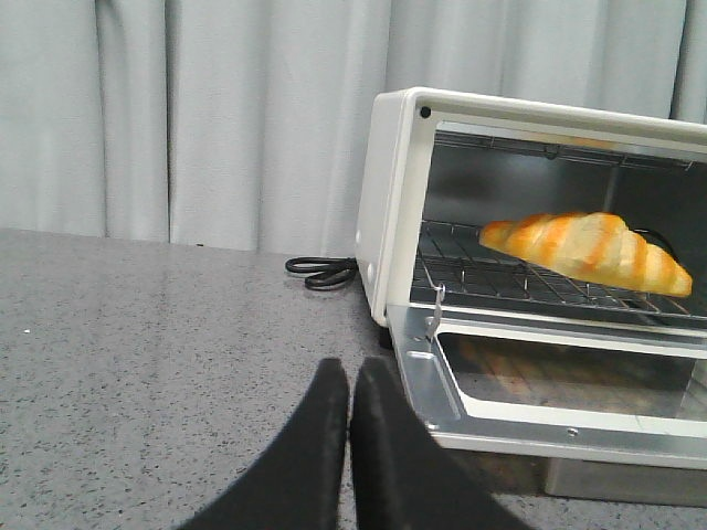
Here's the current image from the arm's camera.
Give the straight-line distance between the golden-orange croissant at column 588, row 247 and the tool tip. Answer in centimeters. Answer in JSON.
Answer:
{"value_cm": 33.8}
